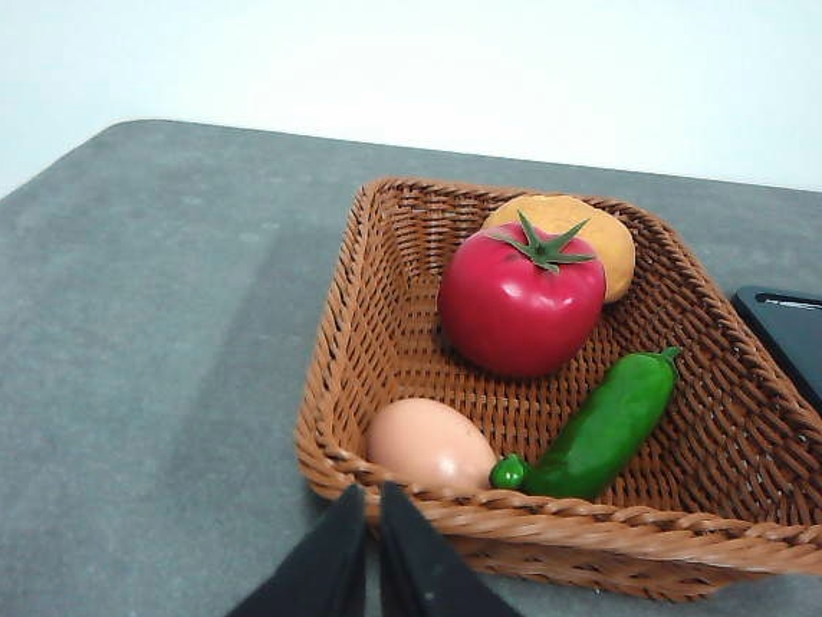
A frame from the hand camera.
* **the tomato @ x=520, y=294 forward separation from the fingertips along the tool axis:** 19 centimetres.
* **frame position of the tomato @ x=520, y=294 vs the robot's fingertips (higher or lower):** Higher.
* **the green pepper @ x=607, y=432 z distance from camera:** 27 centimetres.
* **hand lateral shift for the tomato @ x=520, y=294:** 7 centimetres to the right.
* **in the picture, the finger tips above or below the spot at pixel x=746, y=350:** Below.
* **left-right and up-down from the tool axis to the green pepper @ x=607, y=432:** 10 centimetres to the right, 6 centimetres down.
